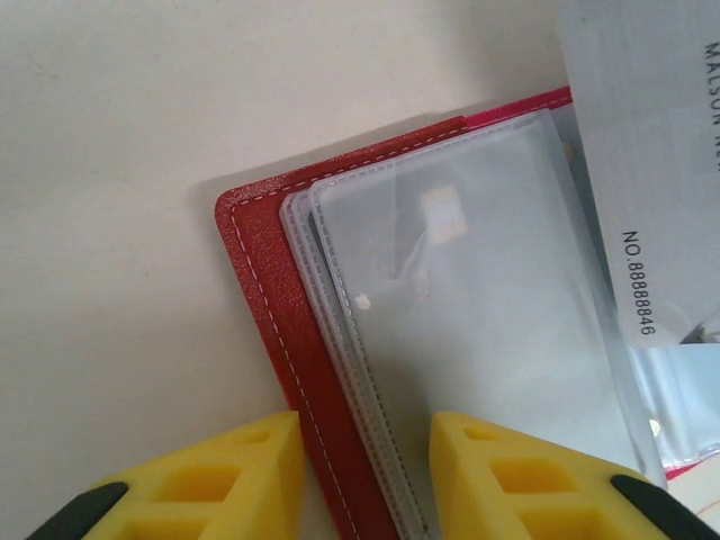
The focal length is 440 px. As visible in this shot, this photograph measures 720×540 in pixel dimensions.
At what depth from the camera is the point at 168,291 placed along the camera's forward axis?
0.305 feet

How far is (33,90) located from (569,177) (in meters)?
0.118

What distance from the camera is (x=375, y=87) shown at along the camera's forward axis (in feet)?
0.337

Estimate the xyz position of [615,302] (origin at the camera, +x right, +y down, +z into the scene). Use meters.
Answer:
(0.062, 0.008, 0.106)

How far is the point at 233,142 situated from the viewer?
9.6 cm

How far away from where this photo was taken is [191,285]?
0.308 ft

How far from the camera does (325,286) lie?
3.73 inches

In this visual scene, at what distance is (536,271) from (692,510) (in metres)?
0.082

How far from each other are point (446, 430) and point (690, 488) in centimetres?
8.7

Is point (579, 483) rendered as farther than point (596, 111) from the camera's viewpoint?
No

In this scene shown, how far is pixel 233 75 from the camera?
0.096 metres

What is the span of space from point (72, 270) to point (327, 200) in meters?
0.054

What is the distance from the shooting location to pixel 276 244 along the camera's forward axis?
0.311 feet

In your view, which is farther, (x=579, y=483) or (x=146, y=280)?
(x=146, y=280)

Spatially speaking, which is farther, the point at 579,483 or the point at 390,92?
the point at 390,92

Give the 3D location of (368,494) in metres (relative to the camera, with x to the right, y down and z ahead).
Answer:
(0.002, 0.051, 0.099)

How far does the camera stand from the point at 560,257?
10.3cm

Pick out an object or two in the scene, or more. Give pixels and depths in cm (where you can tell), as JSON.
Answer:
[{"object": "bare table", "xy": [111, 169], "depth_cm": 9.1}, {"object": "card holder", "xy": [266, 280], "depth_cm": 9.5}, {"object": "clear sleeves", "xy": [471, 336]}]
